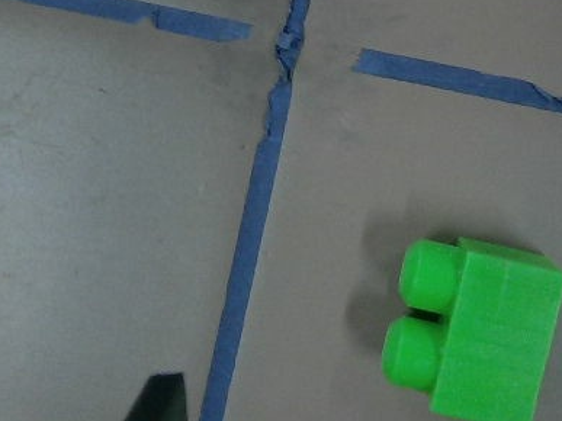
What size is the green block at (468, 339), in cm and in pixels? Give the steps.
Real size ~ 6.5 cm
Edge pixels: (451, 415), (491, 244)
Size in pixels = sqrt((491 - 451)**2 + (415 - 244)**2) = 176 px
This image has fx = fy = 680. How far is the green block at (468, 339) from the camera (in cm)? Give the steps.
Depth = focal length * real size / size in pixels = 680 * 6.5 / 176 = 25.1 cm
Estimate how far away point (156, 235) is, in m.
0.285
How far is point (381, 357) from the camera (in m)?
0.283
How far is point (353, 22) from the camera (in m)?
0.276
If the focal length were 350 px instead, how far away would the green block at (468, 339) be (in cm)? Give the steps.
Depth = focal length * real size / size in pixels = 350 * 6.5 / 176 = 12.9 cm
